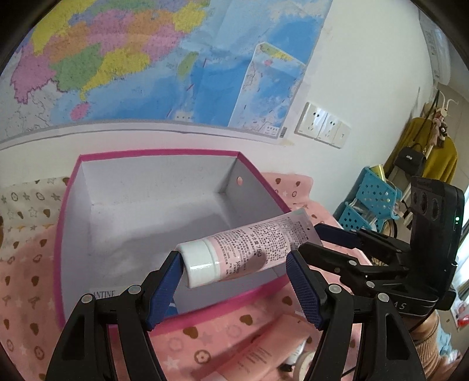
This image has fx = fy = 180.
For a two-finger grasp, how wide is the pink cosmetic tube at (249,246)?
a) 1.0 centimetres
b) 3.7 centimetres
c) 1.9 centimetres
b
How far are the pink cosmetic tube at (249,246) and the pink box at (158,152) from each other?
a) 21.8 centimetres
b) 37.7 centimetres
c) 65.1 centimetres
a
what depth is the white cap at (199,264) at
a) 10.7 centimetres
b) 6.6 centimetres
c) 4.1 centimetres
a
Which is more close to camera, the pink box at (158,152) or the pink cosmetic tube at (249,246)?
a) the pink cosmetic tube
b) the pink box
a
